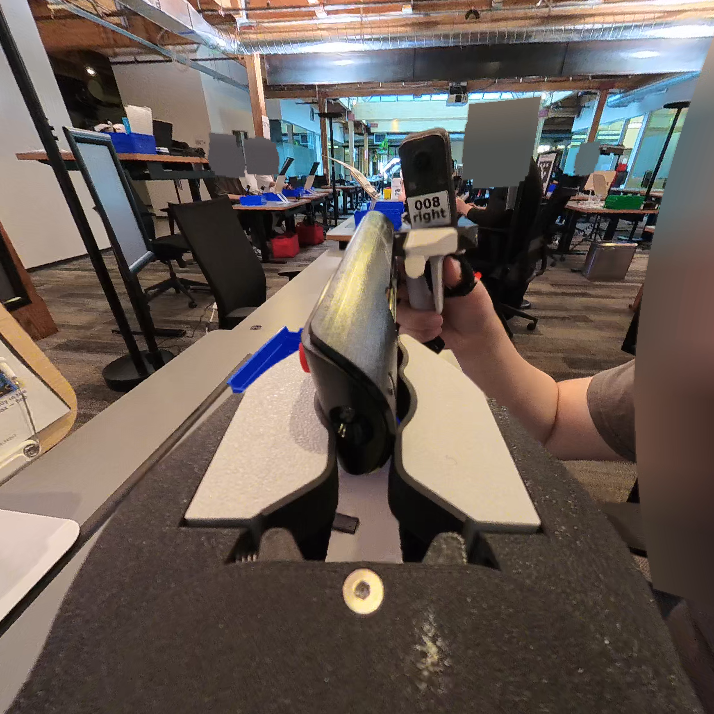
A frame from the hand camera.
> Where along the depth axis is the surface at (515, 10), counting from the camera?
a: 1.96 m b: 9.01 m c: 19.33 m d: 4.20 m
d
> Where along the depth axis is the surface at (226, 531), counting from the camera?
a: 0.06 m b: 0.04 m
a
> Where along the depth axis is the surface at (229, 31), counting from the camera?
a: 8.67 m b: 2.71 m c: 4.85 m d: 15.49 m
c
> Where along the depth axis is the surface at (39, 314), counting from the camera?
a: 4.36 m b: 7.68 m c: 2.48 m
c
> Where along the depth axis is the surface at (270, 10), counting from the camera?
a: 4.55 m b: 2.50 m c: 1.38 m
a
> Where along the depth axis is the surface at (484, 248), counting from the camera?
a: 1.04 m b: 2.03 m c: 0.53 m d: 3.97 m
b
